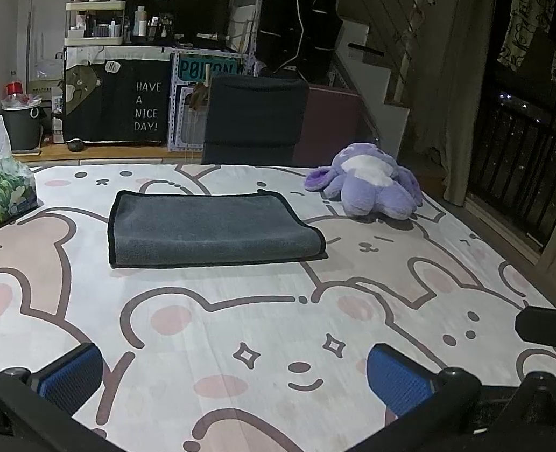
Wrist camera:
the camera and point x=333, y=63 less than 100 cm apart? (Y/N)

N

I'd like to know how much farther point x=548, y=144 is than point x=360, y=254 from where the camera is. Give it in centimetres.

172

If you measured from the camera, would point x=258, y=103 or point x=160, y=155 be closer?

point x=258, y=103

